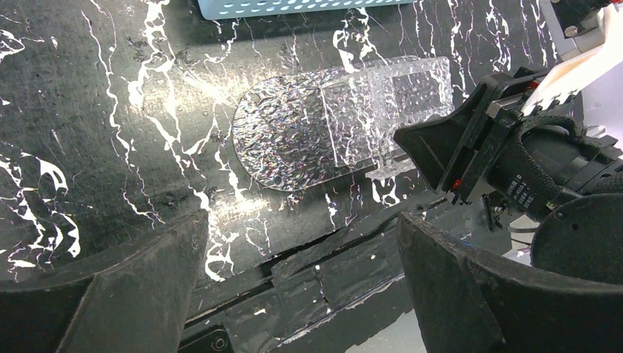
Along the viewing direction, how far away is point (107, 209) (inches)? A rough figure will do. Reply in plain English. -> Maybe 10 inches.
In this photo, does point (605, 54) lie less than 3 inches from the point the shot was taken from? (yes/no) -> No.
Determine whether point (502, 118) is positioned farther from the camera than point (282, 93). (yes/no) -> No.
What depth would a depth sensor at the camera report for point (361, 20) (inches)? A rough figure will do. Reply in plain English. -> 14 inches.
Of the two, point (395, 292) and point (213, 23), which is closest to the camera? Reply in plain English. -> Going with point (213, 23).
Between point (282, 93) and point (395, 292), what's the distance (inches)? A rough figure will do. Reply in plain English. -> Just about 11 inches.
